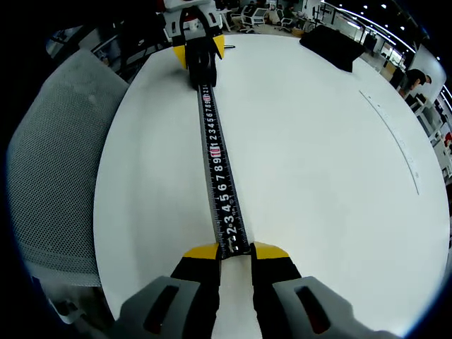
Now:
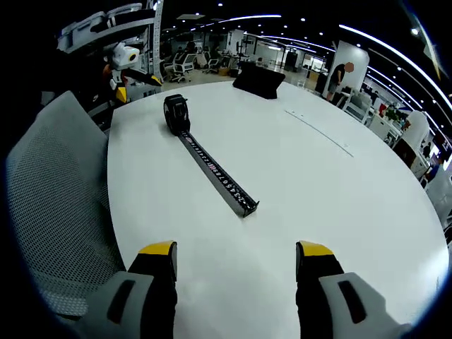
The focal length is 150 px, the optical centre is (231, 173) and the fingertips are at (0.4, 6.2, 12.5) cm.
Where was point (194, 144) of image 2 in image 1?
[210, 106]
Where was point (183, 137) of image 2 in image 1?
[202, 94]
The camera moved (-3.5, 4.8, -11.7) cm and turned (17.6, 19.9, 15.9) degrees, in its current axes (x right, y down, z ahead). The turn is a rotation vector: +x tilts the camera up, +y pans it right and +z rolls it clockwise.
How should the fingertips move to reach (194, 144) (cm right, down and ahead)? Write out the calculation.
Match in image 1: (210, 106)
Lens distortion: small
With the camera's turn undone = (210, 106) rotated by (-17.6, -19.9, -15.9) degrees = (143, 167)
Shift in x = 143 - 194 = -51 px
Pixels from centre = 143 - 231 = -88 px
Depth = (focal length · move right - pixels from centre · move ahead) / shift = (150 · (-3.5) - (-88) · (-11.7)) / (-51) = (-525 - 1029.6) / (-51) = -1554.6 / (-51) = 30.5 cm
Right of the camera ≈ -7.7 cm
Down from the camera ≈ -6.1 cm
From the fingertips = (right, down, depth) - fingertips = (-7.7, -6.1, 30.5) - (0.4, 6.2, 12.5) = (-8.1, -12.3, 18.0) cm
Between the fingers? no
